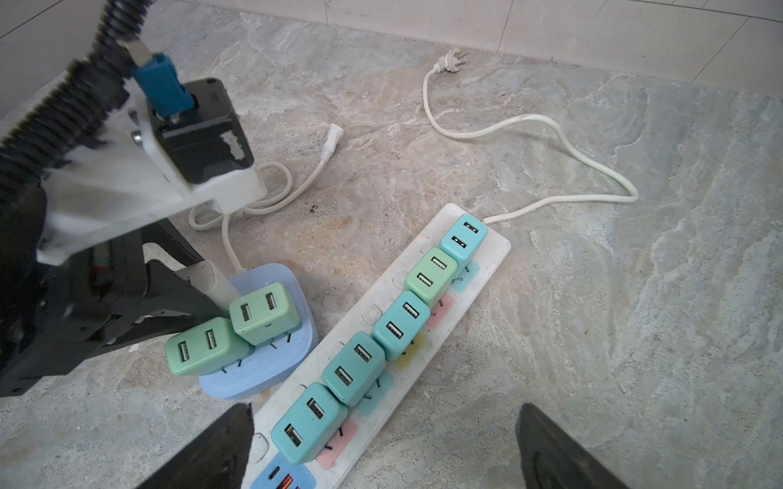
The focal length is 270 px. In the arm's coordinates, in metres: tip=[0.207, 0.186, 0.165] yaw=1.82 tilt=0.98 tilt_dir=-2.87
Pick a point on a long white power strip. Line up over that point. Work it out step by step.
Long white power strip: pixel (494, 254)
Spot straight below the gripper: (387, 423)
Offset right in the picture ≈ 0.106 m
Offset up in the picture ≈ 0.136 m
Picture right, in the arm's axes = (cos(yaw), sin(yaw)) = (cos(1.82), sin(1.82)) = (-0.247, 0.969)
Picture up, in the arm's axes = (-sin(yaw), cos(yaw)) = (-0.969, -0.247)
Move = offset right × picture right + offset up × picture up = 0.106 × (-0.247, 0.969) + 0.136 × (-0.969, -0.247) = (-0.158, 0.069) m
New position = tip + move = (0.207, 0.186) + (-0.158, 0.069) = (0.049, 0.255) m
Distance to move = √((-0.158)² + 0.069²) = 0.172 m
Lined up to begin with (within 0.02 m)? 0.172 ≥ 0.02, so no
